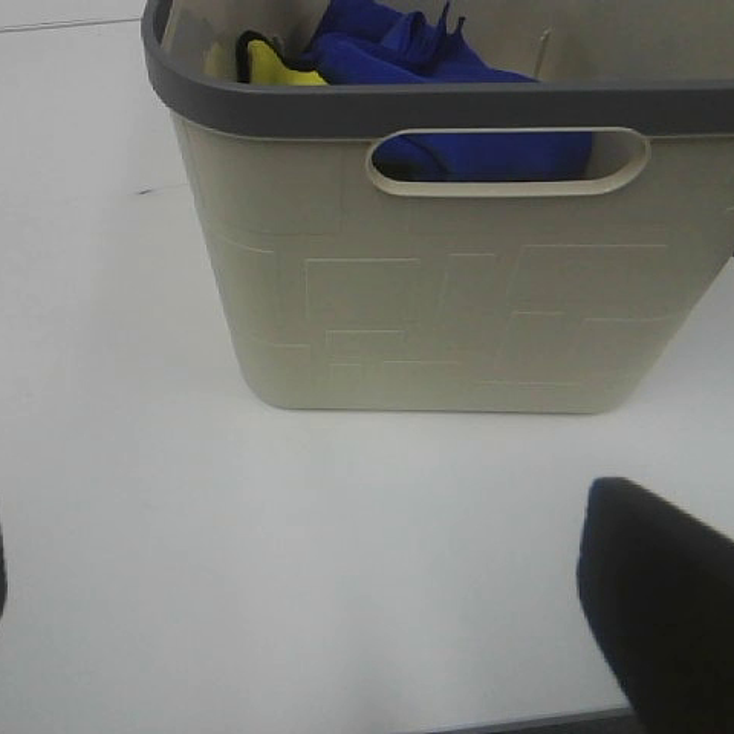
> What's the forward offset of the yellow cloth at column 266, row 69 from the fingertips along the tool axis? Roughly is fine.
Looks like 38 centimeters.
